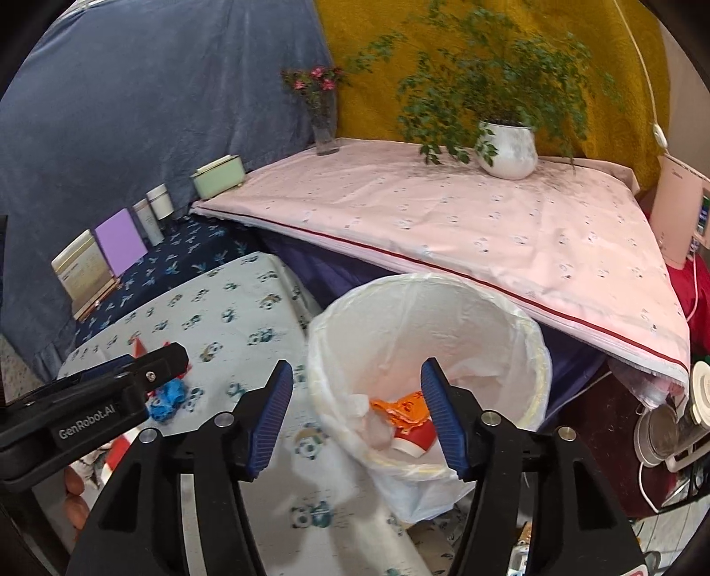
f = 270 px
the point at 362,194 distance from viewpoint: 56.0 centimetres
the point at 296,492 z-depth: 18.5 centimetres
the point at 296,492 to the point at 242,114 straight line: 121.9 centimetres
nearer of the point at 242,114 and the point at 286,268: the point at 286,268
straight-line distance the point at 286,268 to the point at 362,194: 22.8 centimetres
dist the point at 195,346 to the point at 295,146: 110.7 centimetres
depth reading for the point at 174,367: 12.4 centimetres
distance camera to the point at 195,346: 34.2 centimetres
